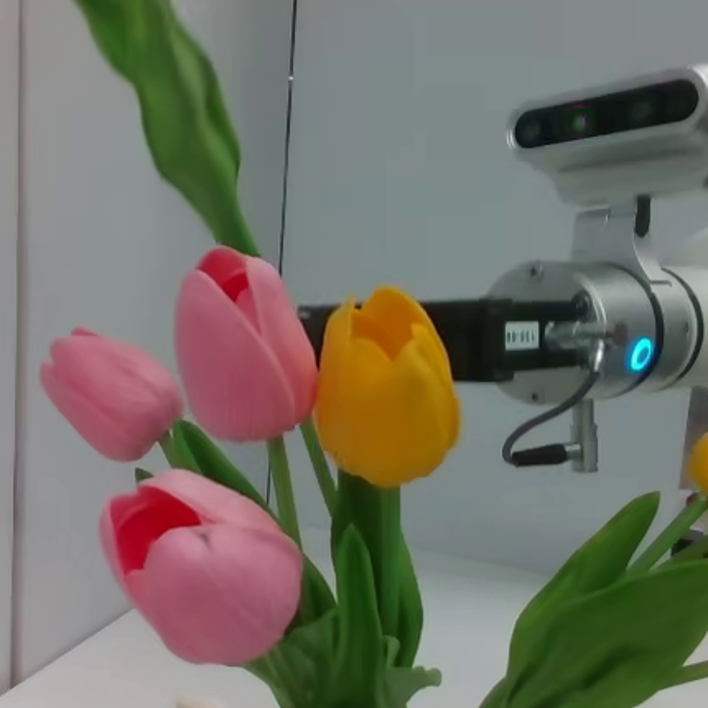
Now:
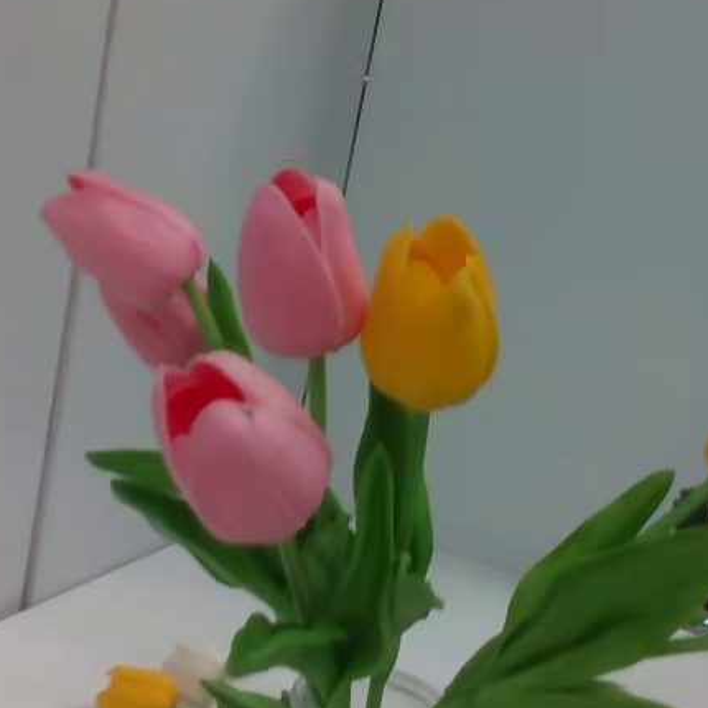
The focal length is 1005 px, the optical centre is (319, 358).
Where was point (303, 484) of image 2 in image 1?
[274, 598]
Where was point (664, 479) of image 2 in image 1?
[650, 503]
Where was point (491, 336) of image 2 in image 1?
[453, 401]
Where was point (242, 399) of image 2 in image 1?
[197, 521]
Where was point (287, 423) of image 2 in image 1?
[249, 538]
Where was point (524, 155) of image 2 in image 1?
[461, 150]
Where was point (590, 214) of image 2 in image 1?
[534, 201]
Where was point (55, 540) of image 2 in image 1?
[37, 610]
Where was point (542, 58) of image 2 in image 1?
[466, 51]
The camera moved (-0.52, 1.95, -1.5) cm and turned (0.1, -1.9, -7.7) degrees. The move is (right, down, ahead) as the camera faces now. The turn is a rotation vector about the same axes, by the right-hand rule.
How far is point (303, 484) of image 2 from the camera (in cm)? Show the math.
Same point in image 1: (274, 598)
Lens distortion: small
Corrected for the turn = (274, 598) rotated by (-0.1, 1.9, 7.7) degrees = (275, 594)
Shift in y = 594 - 484 = 110 px
Pixels from centre = 594 - 358 = 236 px
Depth = (focal length * move down - pixels from centre * move ahead) / shift = (1005 * 1.95 - 236 * (-1.5)) / 110 = (1959.75 - (-354)) / 110 = 2313.75 / 110 = 21.0 cm
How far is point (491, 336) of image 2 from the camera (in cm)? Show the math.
Same point in image 1: (453, 401)
Lens distortion: small
Corrected for the turn = (453, 401) rotated by (-0.1, 1.9, 7.7) degrees = (480, 423)
Shift in y = 423 - 336 = 87 px
Pixels from centre = 423 - 358 = 65 px
Depth = (focal length * move down - pixels from centre * move ahead) / shift = (1005 * 1.95 - 65 * (-1.5)) / 87 = (1959.75 - (-97.5)) / 87 = 2057.25 / 87 = 23.6 cm
